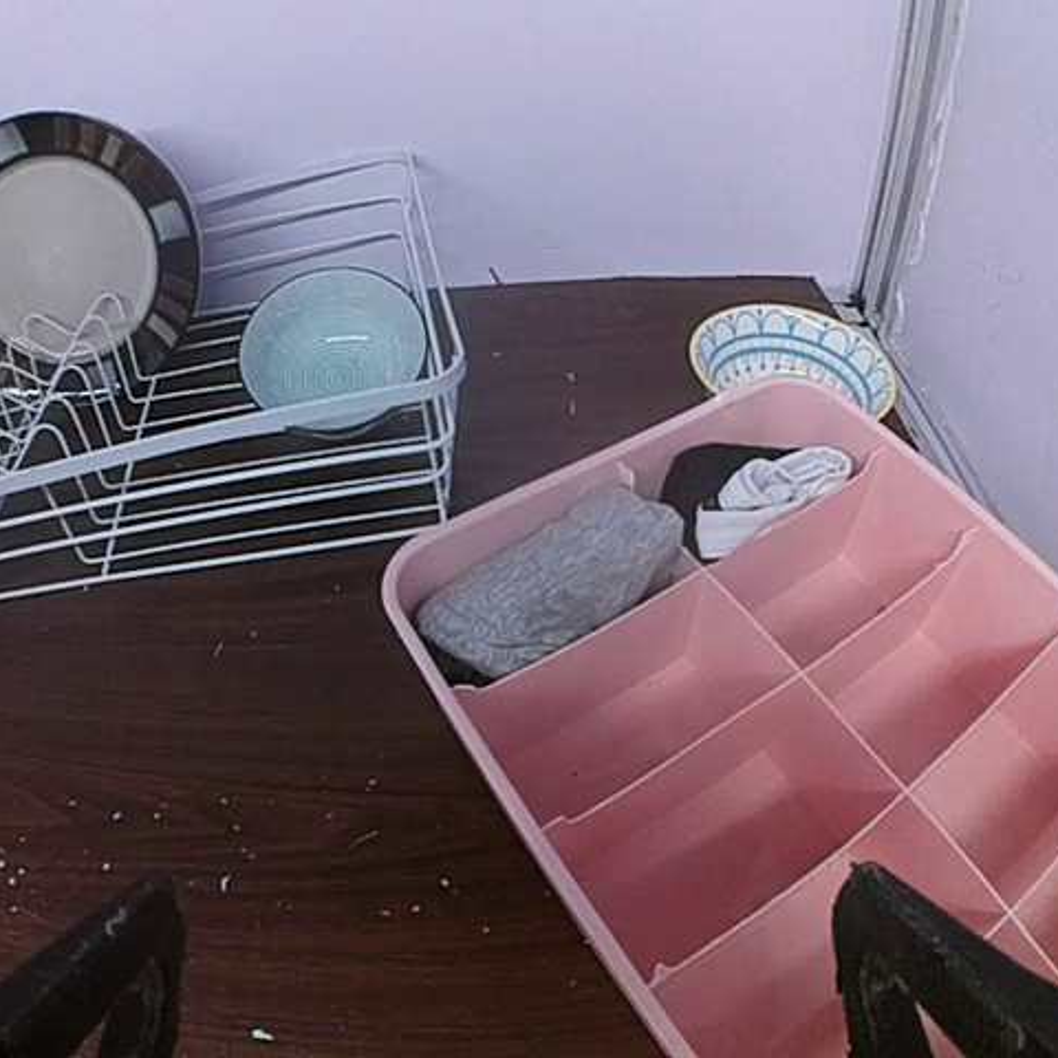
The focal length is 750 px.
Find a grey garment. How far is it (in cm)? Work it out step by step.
Position in the image: (556, 585)
Edges: (447, 653), (671, 511)
Span in the image = √((671 - 447)² + (653 - 511)²) = 265 px
Actual span ≈ 10.5 cm
Depth = focal length · actual span / span in the image = 750 · 10.5 / 265 = 29.7 cm
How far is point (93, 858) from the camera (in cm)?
28.6
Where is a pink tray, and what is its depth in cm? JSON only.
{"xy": [878, 684], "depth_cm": 31.8}
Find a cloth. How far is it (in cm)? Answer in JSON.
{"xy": [765, 490], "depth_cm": 30.8}
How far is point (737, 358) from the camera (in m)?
0.45
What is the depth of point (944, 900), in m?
0.21
